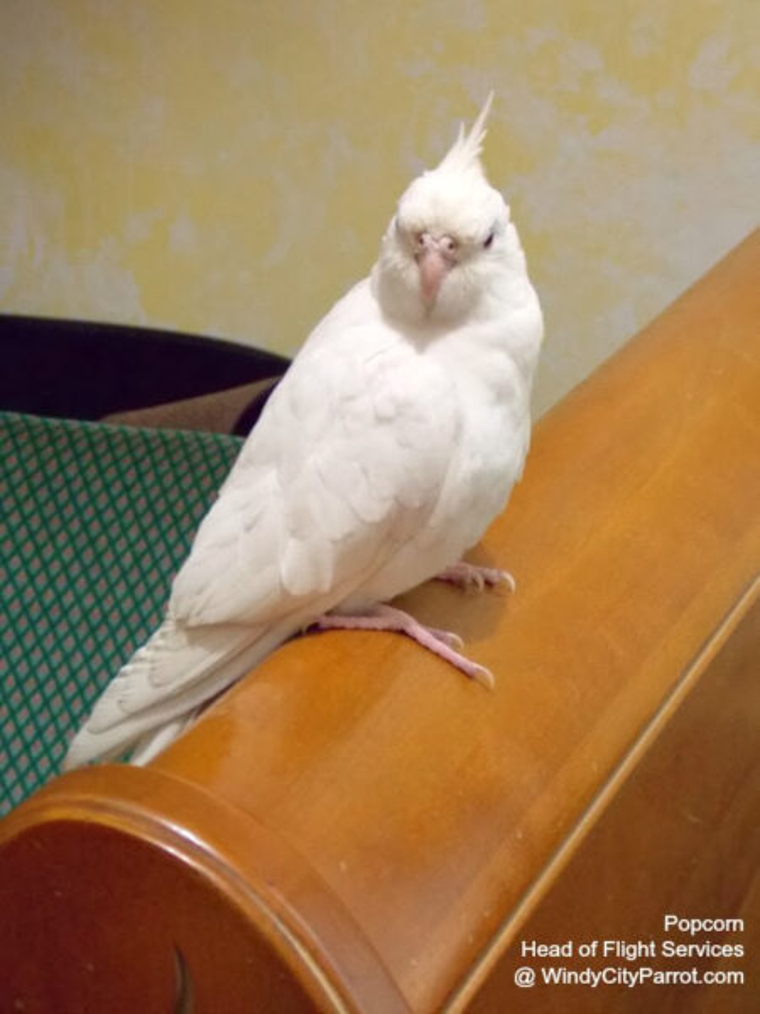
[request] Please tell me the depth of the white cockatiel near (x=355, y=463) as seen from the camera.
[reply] 53.2 centimetres
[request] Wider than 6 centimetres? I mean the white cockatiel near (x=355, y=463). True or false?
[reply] True
